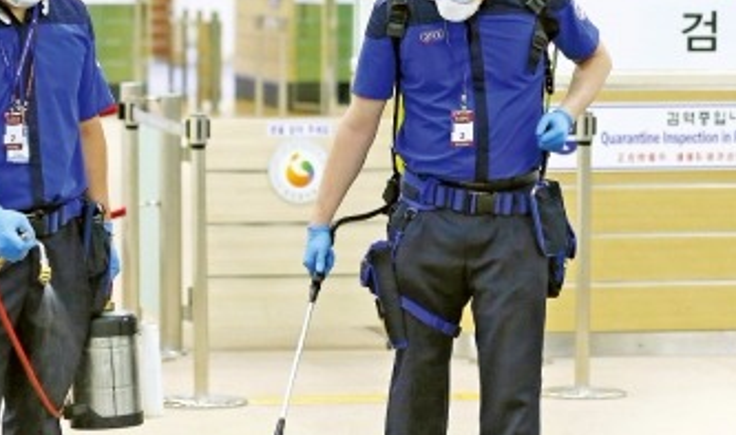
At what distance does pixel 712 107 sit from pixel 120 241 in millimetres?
2295

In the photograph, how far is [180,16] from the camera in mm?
41432

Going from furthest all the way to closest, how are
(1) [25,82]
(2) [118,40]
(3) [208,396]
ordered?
(2) [118,40] → (3) [208,396] → (1) [25,82]

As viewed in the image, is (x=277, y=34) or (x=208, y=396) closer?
(x=208, y=396)

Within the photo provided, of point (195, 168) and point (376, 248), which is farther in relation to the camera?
point (195, 168)

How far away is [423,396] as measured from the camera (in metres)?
9.14

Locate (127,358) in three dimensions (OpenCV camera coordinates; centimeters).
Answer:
(-52, 31, 867)

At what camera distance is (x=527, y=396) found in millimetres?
8999

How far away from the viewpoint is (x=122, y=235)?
48.7 ft

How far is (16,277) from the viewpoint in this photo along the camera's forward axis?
836 centimetres

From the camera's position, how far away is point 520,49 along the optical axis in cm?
892

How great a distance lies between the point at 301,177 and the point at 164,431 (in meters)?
2.75

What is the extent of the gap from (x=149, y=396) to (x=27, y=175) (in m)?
0.66

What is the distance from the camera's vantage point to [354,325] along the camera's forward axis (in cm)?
1537

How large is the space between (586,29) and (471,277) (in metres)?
0.63

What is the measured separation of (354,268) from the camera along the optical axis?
15.2 metres

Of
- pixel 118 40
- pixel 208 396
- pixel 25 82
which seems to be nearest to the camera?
pixel 25 82

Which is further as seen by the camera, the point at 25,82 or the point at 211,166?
the point at 211,166

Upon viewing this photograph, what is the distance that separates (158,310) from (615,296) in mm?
1764

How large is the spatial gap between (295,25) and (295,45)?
0.18m

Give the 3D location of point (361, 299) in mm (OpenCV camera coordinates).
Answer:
(-26, 315, 15346)

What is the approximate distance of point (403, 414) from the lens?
30.0ft

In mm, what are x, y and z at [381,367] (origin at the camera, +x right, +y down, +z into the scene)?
(49, 553, 14678)
